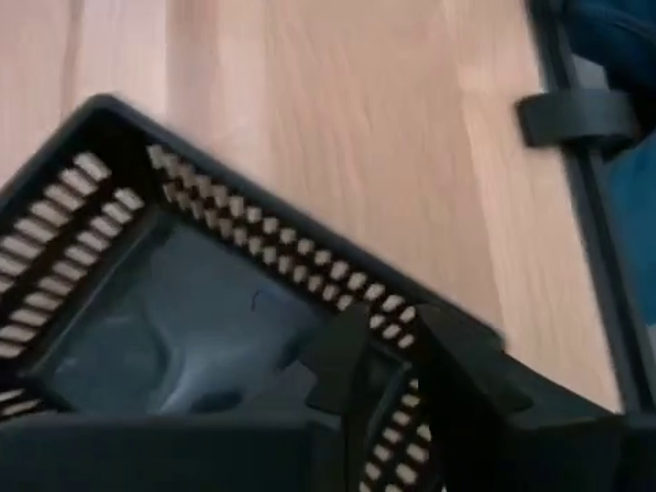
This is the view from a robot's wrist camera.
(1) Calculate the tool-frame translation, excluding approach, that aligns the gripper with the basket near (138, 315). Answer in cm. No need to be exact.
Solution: 10 centimetres left, then 3 centimetres down
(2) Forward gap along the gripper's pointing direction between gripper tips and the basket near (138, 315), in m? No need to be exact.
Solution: 0.07 metres
